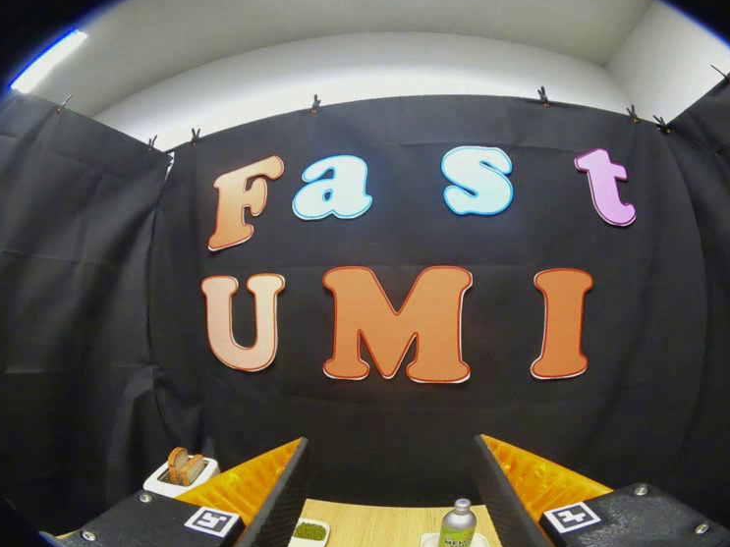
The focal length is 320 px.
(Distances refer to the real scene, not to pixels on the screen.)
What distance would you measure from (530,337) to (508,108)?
2.486ft

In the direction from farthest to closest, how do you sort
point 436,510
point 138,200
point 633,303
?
point 138,200 → point 633,303 → point 436,510

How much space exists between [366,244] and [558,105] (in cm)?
80.7

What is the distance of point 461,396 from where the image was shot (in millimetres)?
648

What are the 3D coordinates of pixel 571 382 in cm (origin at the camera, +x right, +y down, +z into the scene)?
(48.0, 28.0, 59.7)

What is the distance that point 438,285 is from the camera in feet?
2.303

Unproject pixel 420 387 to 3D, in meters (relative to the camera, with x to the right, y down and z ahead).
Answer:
(0.122, 0.292, 0.673)

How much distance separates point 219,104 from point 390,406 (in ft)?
4.898

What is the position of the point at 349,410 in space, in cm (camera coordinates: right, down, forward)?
(-4.3, 36.9, 70.0)

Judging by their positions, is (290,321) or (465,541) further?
(290,321)

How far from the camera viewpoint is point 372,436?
674 mm

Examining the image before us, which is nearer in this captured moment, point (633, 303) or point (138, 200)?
point (633, 303)

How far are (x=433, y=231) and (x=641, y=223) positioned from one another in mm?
589

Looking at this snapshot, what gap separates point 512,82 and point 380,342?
109.8 cm

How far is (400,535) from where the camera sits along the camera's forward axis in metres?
0.433

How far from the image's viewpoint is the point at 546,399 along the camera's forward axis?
0.602 m

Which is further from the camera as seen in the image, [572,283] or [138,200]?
[138,200]

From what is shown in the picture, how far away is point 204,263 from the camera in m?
0.893

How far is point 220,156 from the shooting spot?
97.7 cm

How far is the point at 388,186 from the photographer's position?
794mm

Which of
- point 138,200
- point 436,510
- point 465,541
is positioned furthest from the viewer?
point 138,200

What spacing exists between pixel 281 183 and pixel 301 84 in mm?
592

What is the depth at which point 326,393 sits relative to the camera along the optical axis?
28.48 inches
